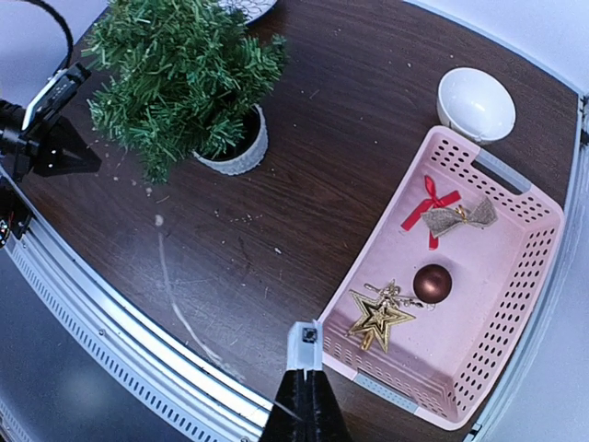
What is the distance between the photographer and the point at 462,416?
0.869 ft

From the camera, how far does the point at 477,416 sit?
329mm

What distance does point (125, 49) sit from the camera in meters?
0.191

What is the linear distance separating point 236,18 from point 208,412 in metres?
0.467

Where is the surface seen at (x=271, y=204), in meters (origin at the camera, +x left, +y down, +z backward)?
(0.038, -0.018, -0.421)

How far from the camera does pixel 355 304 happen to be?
1.235 feet

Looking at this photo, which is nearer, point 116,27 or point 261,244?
point 116,27

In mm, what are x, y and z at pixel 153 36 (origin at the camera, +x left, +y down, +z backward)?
(112, -140, -194)

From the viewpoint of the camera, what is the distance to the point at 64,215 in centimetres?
46.3

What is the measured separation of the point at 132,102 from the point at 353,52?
0.372 meters

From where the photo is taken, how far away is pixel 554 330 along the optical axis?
0.339m

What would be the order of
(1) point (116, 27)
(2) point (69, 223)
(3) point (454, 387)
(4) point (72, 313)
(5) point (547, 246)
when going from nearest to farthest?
(1) point (116, 27), (5) point (547, 246), (3) point (454, 387), (4) point (72, 313), (2) point (69, 223)

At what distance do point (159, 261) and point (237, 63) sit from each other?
309 mm

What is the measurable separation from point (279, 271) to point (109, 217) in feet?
0.972

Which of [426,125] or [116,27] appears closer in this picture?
[116,27]

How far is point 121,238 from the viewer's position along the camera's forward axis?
0.437 m

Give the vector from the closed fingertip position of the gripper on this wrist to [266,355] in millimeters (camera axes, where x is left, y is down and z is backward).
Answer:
(44, 124, -287)

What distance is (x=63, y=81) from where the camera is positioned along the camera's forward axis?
0.776 feet

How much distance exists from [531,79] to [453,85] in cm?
21.7

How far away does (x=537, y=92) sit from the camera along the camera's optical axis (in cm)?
41.3

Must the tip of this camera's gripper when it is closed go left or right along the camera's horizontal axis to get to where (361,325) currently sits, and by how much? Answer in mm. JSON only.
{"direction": "right", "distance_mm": 75}

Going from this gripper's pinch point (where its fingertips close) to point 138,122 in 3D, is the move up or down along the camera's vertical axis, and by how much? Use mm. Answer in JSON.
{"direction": "up", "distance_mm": 135}

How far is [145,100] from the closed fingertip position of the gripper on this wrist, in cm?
23.4

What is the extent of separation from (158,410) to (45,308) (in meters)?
0.291

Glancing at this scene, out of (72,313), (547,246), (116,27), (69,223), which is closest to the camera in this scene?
(116,27)

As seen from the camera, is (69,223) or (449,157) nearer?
(449,157)

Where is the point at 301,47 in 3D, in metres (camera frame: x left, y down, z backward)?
(-0.004, -0.288, -0.473)
